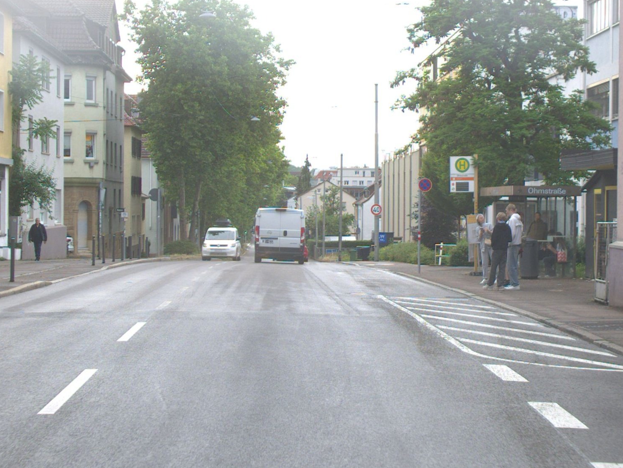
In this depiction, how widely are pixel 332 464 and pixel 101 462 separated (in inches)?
56.1

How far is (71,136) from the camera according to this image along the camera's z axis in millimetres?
68919

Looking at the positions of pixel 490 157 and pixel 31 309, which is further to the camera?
pixel 490 157

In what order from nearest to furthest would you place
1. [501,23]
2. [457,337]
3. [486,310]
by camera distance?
[457,337], [486,310], [501,23]

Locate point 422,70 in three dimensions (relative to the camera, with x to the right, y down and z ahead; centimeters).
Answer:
(364, -534, 4771)

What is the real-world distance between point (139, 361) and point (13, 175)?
132 ft

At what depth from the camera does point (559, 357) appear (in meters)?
17.0

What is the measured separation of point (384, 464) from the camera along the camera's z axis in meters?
8.98

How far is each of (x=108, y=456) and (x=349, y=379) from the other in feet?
15.6

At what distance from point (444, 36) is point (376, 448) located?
121 feet

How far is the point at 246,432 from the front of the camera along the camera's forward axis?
10.1m

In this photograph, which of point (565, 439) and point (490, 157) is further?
point (490, 157)

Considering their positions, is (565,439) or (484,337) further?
(484,337)

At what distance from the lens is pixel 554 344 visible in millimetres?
19286

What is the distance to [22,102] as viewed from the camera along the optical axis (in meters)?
54.2

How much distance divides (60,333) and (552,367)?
6.12m

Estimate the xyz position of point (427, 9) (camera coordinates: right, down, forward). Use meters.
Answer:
(3.72, -7.12, 46.36)

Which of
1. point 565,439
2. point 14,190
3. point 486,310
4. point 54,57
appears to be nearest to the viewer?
point 565,439

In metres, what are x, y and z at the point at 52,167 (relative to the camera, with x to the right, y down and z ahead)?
(-11.23, -2.84, 62.45)

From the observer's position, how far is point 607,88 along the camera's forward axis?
54338 mm

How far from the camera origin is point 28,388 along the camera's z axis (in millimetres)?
12359

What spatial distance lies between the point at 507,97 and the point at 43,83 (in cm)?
1937

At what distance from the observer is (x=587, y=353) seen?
17928 mm
